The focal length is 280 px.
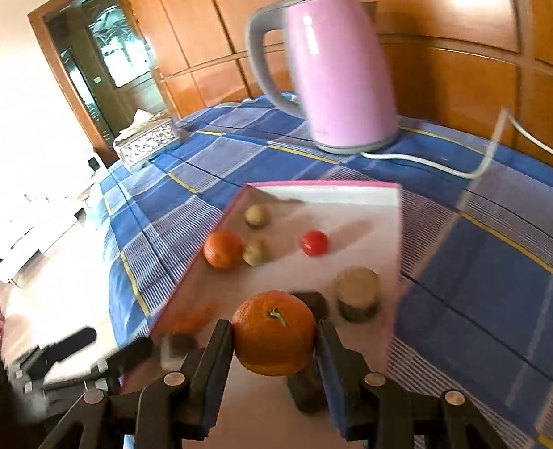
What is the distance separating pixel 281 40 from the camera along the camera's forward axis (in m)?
0.580

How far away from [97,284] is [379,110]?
1654 millimetres

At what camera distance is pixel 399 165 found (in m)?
0.333

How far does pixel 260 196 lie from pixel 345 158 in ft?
0.455

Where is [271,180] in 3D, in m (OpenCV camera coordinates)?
(-0.007, -0.064, 0.395)

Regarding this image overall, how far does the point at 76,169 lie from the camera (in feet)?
6.744

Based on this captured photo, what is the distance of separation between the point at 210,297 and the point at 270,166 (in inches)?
9.57

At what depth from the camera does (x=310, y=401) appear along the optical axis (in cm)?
14.2

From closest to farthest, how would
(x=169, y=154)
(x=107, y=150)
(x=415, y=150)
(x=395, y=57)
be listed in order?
(x=415, y=150)
(x=395, y=57)
(x=169, y=154)
(x=107, y=150)

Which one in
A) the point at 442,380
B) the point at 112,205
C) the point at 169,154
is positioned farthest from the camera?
the point at 169,154

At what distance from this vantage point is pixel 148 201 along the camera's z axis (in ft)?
1.569

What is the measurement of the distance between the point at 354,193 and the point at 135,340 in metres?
0.255

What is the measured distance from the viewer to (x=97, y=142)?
6.933ft

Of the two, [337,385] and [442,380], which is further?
[442,380]

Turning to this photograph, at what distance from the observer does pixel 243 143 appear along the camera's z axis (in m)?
0.535

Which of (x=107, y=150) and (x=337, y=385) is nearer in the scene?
(x=337, y=385)

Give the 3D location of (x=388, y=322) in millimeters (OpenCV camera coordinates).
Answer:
(75, 63, 163)

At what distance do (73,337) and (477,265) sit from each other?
1.233 ft

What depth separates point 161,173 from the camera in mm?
569

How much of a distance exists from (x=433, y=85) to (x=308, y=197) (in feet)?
1.068

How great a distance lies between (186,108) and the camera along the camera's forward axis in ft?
4.157

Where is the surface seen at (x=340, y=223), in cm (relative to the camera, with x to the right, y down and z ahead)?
(6.6, -0.1, 28.2)
